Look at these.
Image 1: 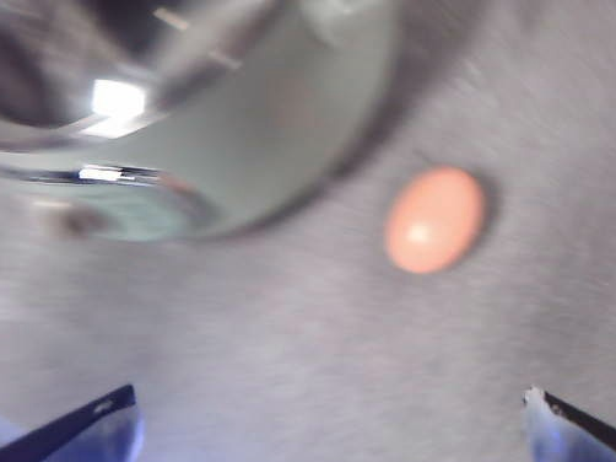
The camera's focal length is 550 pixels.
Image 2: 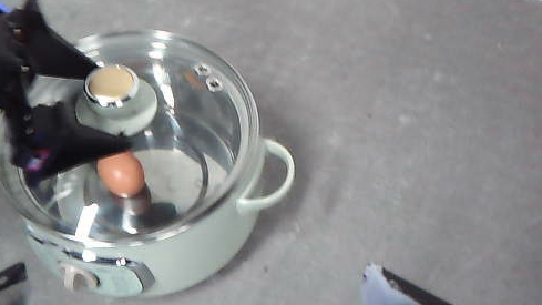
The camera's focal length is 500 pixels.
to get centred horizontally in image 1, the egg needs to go left.
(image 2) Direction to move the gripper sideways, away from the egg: right.
